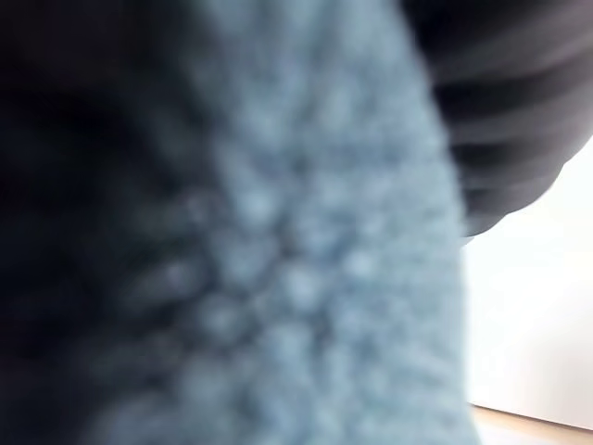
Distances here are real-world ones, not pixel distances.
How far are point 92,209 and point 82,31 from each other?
0.021 metres

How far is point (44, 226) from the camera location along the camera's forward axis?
0.098 ft

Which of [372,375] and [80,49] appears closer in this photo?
[80,49]

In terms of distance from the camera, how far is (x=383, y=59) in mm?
43

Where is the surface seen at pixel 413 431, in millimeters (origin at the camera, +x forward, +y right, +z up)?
(87, 34, -62)

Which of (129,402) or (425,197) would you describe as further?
(425,197)

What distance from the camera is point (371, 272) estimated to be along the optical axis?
0.048 metres

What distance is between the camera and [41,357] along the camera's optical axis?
28 mm

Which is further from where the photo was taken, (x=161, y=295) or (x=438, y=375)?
(x=438, y=375)

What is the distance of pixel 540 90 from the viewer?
0.181 ft

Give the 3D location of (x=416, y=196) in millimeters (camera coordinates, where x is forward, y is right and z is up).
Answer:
(56, 22, 7)

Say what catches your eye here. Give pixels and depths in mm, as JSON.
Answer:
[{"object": "blue weave", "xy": [277, 277], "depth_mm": 51}]

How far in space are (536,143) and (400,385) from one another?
0.210 feet

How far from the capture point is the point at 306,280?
47 mm

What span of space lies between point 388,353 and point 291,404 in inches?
1.04

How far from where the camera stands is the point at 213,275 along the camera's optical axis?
0.038 metres

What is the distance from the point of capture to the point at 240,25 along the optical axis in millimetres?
37
